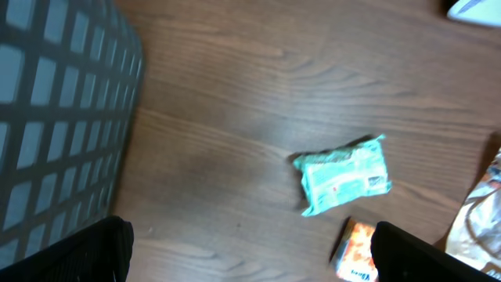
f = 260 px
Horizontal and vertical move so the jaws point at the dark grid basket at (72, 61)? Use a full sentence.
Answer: Depth aside, aligning with the dark grid basket needs a move of 11.4cm left and 4.7cm up.
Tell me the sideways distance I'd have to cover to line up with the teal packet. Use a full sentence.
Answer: The lateral shift required before the jaws line up with the teal packet is 11.7cm right.
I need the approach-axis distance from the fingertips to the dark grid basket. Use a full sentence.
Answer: Counting only the direction the gripper points, the dark grid basket is ahead of the jaw tips by 9.7cm.
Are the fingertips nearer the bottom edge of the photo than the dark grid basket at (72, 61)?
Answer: Yes.
